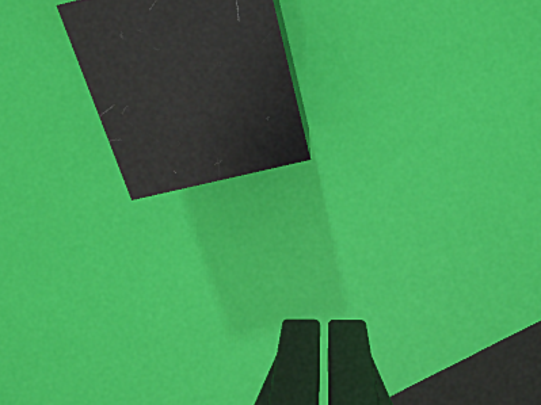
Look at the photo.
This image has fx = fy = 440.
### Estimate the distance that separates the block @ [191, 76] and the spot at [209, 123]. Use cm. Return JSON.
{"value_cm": 1.1}

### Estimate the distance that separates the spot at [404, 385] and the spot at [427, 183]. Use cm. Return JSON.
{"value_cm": 9.2}

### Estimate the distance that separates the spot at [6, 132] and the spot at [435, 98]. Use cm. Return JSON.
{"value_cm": 14.8}

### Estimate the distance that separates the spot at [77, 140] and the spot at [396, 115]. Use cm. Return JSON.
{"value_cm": 11.1}

